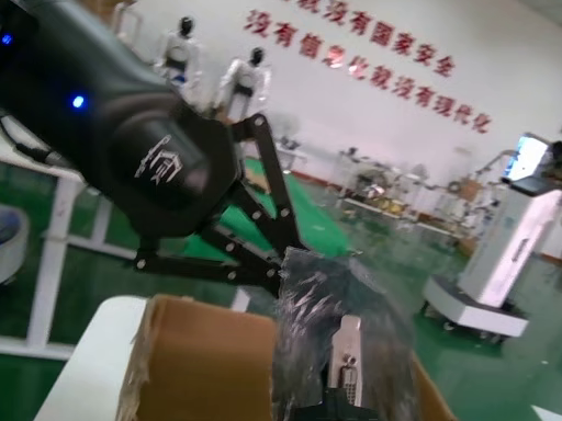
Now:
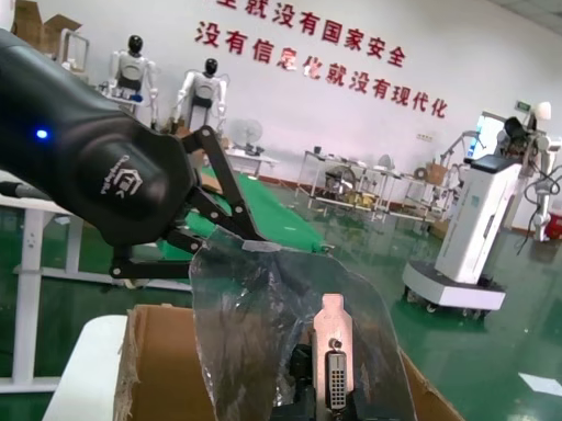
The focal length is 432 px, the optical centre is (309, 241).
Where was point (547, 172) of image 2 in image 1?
out of view
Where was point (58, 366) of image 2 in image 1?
[73, 336]
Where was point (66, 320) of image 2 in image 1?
[86, 291]
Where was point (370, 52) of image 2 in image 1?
[417, 58]
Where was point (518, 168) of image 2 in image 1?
[558, 194]
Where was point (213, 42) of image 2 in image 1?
[262, 32]
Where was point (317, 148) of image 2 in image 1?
[353, 149]
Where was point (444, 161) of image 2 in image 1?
[479, 178]
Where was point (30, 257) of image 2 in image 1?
[58, 224]
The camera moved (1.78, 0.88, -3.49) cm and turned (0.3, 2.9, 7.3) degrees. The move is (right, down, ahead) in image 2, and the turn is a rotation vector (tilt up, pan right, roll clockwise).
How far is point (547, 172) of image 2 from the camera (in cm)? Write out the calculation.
In image 1: out of view, so can't triangulate
Estimated depth ≈ 294.5 cm
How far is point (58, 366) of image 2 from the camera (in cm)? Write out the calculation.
In image 1: (73, 336)
Lens distortion: small
Corrected for the turn = (73, 336) rotated by (-0.3, -2.9, -7.3) degrees = (58, 373)
Shift in y = 373 − 366 = 7 px, too small to triangulate
Estimated depth ≈ 164.9 cm
